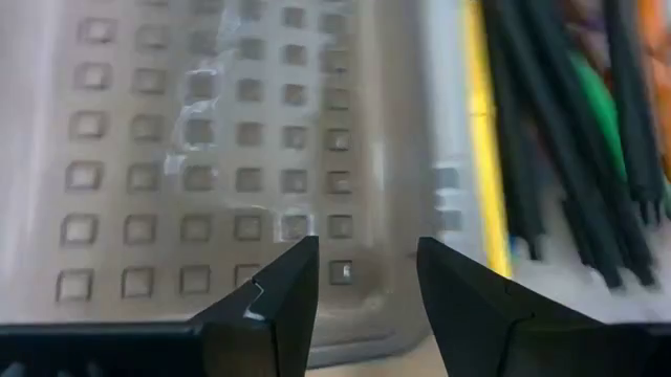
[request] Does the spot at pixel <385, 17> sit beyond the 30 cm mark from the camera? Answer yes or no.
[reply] No
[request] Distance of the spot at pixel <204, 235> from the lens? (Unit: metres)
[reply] 0.122 m
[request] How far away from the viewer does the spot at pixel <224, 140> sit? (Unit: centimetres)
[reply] 12.9 cm
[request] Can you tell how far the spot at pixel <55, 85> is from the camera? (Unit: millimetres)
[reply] 121 mm
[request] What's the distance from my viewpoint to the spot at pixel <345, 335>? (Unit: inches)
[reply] 5.0 in
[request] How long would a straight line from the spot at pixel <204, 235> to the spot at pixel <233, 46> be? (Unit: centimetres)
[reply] 7.6 cm
